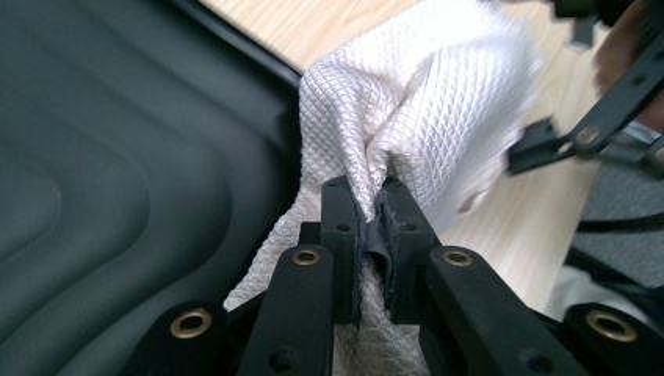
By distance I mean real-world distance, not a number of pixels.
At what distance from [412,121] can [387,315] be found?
5.4cm

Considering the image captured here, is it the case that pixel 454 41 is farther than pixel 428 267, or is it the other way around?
pixel 454 41

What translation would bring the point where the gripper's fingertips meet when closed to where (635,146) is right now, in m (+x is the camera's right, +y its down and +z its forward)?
(0.097, -0.021, 0.007)

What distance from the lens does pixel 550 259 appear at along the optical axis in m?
0.25

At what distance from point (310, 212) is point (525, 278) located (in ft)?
0.67

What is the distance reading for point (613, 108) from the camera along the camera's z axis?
0.12 m

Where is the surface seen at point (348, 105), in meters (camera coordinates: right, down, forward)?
(0.005, -0.024, 0.098)

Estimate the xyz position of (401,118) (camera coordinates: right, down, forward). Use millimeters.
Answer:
(21, -20, 99)

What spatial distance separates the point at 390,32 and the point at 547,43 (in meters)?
0.30

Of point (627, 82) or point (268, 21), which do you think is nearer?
point (627, 82)

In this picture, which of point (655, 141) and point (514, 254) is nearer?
point (655, 141)

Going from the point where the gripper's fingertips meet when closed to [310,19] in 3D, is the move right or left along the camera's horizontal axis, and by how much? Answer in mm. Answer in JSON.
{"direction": "left", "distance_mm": 29}

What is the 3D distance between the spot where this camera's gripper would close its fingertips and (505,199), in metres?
0.20

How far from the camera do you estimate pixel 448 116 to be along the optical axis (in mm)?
100

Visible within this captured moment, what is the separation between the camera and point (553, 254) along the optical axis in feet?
0.83

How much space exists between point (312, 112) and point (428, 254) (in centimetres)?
5.5

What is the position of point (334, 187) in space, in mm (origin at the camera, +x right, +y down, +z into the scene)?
(1, 0, 99)

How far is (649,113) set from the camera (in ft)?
0.39

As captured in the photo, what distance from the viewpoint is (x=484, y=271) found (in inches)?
2.63

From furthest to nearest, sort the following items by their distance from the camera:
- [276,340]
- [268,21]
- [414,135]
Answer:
1. [268,21]
2. [414,135]
3. [276,340]

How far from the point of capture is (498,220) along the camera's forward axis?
26.3 centimetres

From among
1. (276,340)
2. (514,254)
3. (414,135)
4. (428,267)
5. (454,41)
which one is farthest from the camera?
(514,254)

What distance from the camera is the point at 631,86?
4.78 inches

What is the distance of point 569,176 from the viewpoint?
279 mm

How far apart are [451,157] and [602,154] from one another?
0.211 feet

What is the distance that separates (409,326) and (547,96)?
313mm

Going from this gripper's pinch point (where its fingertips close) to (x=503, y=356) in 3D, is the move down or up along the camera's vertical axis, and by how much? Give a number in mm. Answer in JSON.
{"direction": "down", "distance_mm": 16}
